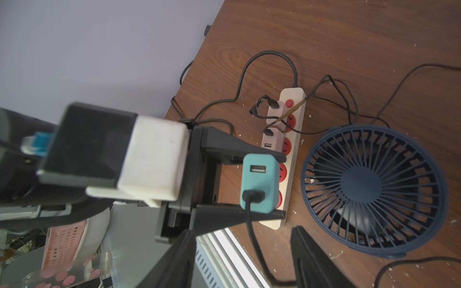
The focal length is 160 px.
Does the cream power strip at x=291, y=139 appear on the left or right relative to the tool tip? right
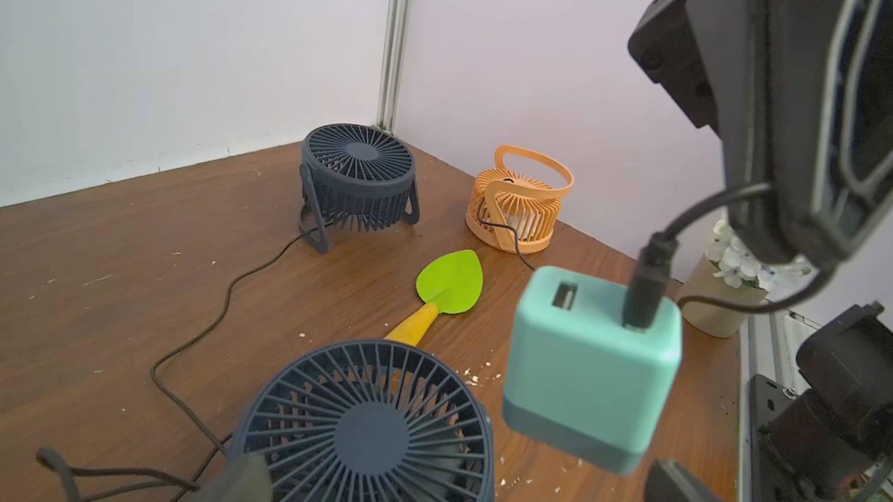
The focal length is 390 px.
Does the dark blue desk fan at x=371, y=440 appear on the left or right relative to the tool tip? left
